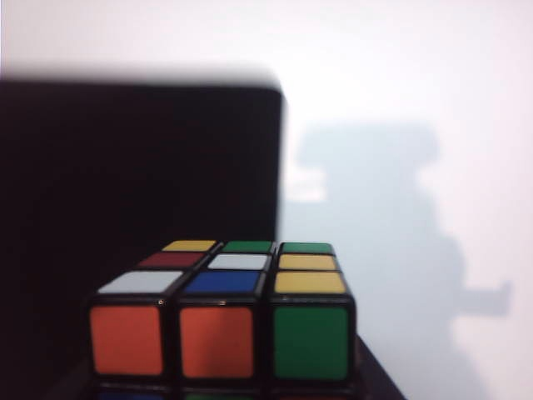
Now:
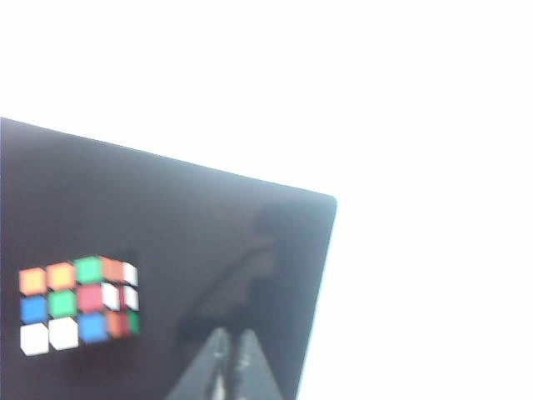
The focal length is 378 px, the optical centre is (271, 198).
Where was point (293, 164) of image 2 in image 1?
[229, 61]
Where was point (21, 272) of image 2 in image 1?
out of view
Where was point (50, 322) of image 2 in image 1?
out of view
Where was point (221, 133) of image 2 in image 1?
[137, 39]
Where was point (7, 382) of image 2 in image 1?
out of view
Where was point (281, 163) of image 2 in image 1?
[213, 63]
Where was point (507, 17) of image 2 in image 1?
out of view
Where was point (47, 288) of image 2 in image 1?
out of view
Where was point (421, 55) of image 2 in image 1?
out of view
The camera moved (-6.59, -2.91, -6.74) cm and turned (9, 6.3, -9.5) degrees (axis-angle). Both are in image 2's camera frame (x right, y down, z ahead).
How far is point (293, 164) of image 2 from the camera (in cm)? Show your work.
In image 1: (229, 61)
Lens distortion: small
Corrected for the turn = (229, 61) rotated by (-9, -6.3, 9.5) degrees = (207, 115)
Disparity in x = 207 - 293 = -86 px
Pixels from centre = 207 - 271 = -64 px
Depth = (focal length * move right - pixels from centre * move ahead) / disparity = (378 * (-6.59) - (-64) * (-6.74)) / (-86) = (-2491.02 - 431.36) / (-86) = -2922.38 / (-86) = 34.0 cm
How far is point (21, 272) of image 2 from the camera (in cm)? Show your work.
In image 1: out of view, so can't triangulate
Depth by eye: about 32.2 cm
